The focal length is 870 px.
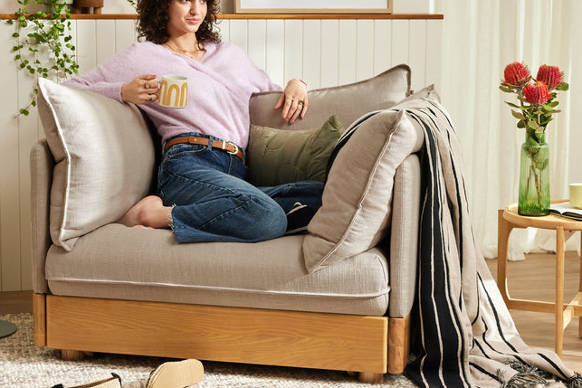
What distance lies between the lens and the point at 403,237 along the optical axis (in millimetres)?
2296

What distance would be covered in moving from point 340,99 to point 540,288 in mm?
1135

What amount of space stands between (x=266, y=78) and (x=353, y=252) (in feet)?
3.54

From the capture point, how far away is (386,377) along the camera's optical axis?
2417 millimetres

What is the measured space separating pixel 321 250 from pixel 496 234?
6.77 feet

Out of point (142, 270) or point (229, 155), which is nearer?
point (142, 270)

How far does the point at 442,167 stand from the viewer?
241 centimetres

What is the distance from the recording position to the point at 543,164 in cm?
260

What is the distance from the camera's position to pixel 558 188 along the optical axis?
409cm

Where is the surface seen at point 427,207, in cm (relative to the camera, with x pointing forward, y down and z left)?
(235, 4, -37)

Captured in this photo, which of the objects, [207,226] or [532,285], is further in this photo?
[532,285]

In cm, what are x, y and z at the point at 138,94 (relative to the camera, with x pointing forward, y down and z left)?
(273, -31, 48)

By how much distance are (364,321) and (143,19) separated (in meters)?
1.38

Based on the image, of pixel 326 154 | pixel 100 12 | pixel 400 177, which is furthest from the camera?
pixel 100 12

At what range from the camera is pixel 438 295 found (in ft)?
7.78

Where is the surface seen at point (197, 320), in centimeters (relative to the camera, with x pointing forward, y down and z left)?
(239, 35, 26)

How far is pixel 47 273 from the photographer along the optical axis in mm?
2436

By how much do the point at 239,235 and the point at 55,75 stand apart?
126 cm

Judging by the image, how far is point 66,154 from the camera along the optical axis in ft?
7.81

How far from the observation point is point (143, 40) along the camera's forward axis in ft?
10.5

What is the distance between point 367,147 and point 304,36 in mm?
1278

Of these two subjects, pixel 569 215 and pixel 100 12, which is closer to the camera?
pixel 569 215

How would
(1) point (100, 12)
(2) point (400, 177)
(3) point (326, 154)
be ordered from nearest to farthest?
(2) point (400, 177), (3) point (326, 154), (1) point (100, 12)
